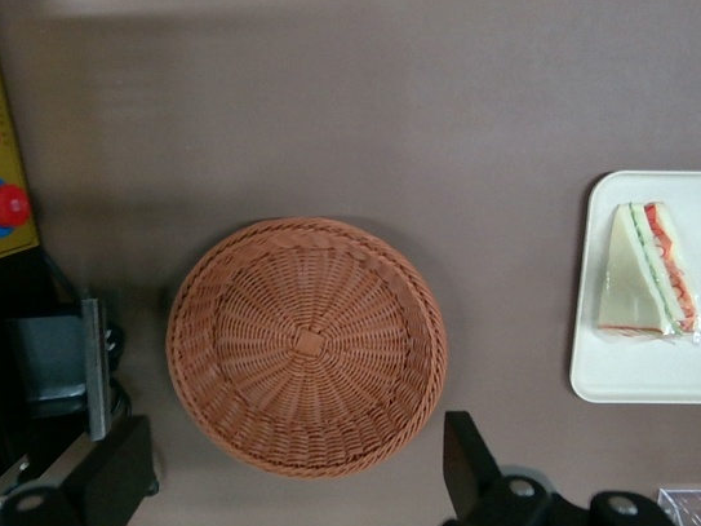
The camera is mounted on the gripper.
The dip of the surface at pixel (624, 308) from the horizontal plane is 27 degrees.
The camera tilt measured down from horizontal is 75 degrees.
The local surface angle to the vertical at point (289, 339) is 86 degrees.
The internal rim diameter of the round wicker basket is 0.27 metres.
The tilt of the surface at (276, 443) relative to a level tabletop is 53 degrees.
